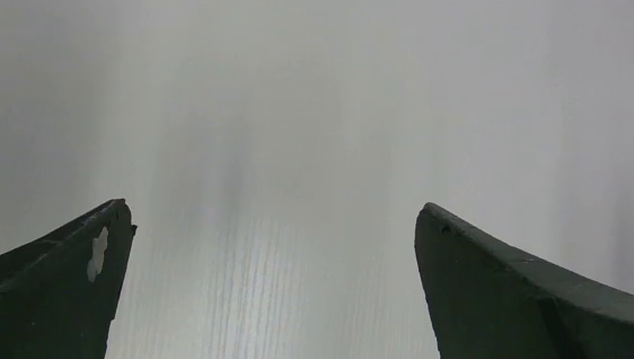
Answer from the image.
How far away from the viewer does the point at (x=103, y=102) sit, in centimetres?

27.0cm

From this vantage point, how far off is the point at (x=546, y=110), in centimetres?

46.3cm

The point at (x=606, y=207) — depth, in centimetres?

49.3cm

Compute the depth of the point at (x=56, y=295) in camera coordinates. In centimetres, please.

9.5cm

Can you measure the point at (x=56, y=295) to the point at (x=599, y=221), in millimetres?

503mm

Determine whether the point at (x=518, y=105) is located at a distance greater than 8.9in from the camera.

yes

